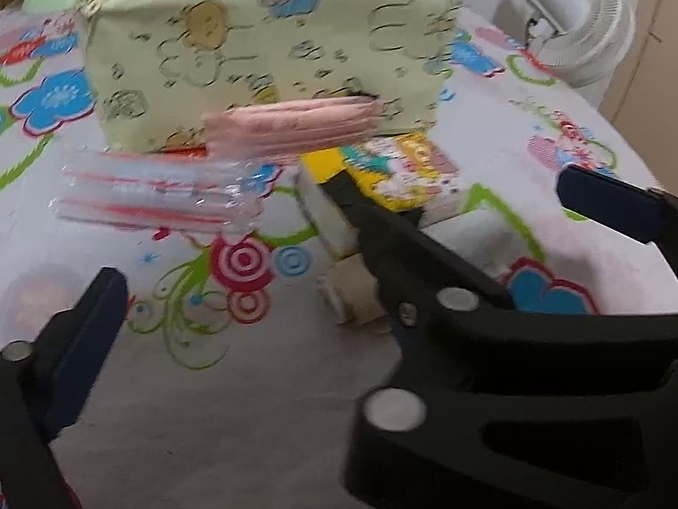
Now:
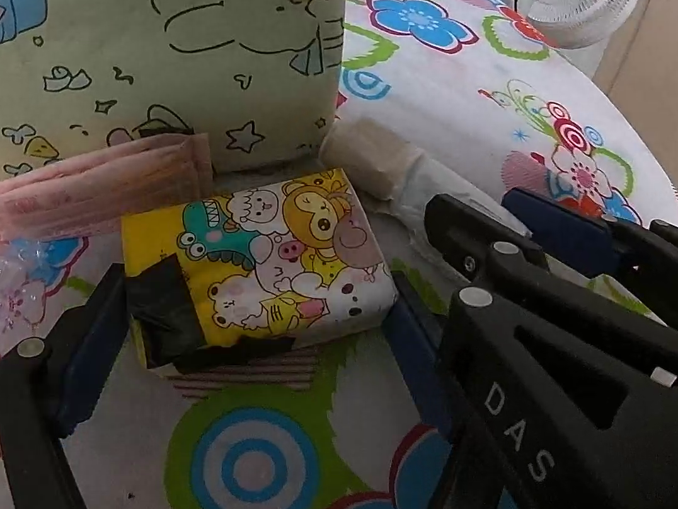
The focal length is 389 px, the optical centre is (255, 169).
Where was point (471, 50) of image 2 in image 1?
[501, 76]
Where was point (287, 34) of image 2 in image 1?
[427, 48]
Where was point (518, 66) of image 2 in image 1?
[533, 88]
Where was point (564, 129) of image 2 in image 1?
[567, 127]
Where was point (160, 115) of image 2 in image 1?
[352, 85]
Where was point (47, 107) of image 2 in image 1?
[287, 66]
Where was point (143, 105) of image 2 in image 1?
[344, 77]
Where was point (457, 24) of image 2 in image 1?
[489, 59]
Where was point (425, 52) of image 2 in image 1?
[471, 75]
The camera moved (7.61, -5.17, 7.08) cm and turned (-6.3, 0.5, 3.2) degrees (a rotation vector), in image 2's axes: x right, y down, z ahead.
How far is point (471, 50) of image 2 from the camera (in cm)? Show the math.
In image 1: (501, 76)
Lens distortion: too large to triangulate
Depth ≈ 22.1 cm
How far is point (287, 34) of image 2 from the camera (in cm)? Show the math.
In image 1: (427, 48)
Lens distortion: too large to triangulate
Depth ≈ 10.8 cm
